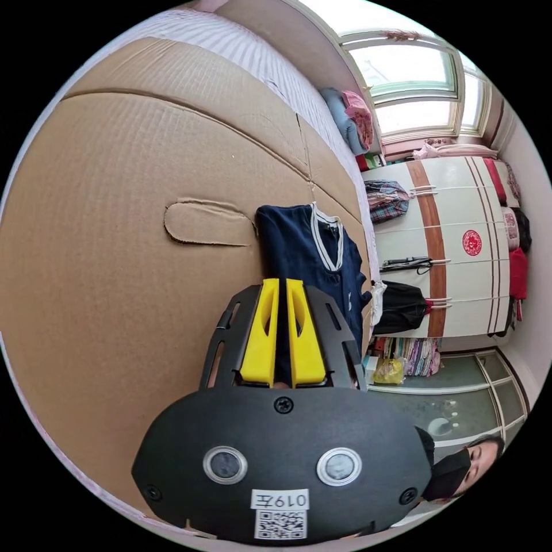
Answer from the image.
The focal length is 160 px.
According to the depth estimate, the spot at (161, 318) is 0.14 m from the camera.
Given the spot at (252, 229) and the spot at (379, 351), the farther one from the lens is the spot at (379, 351).
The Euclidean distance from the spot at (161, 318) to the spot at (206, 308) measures 0.05 m.
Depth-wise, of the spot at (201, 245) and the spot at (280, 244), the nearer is the spot at (201, 245).
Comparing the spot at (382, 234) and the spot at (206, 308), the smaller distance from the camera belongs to the spot at (206, 308).
